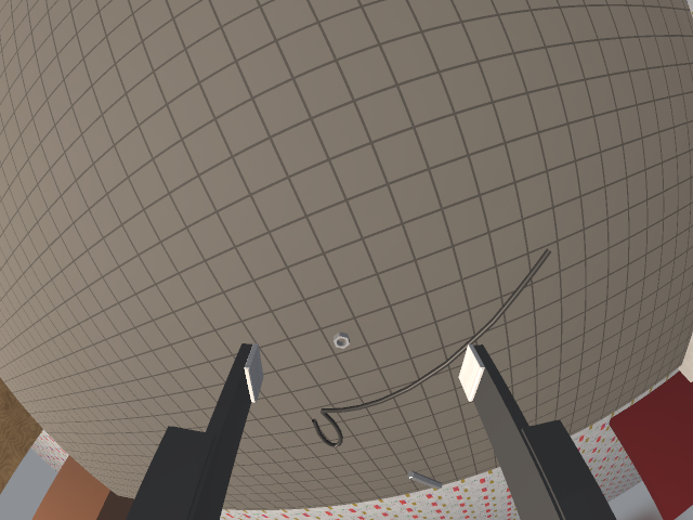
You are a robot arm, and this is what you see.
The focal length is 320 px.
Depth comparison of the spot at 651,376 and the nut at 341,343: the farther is the spot at 651,376.
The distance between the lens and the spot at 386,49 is 139 mm.
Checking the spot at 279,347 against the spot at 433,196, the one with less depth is the spot at 433,196.
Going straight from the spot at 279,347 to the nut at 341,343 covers 44 mm.
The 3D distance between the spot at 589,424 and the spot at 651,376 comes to 101 mm.
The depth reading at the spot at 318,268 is 190 mm.
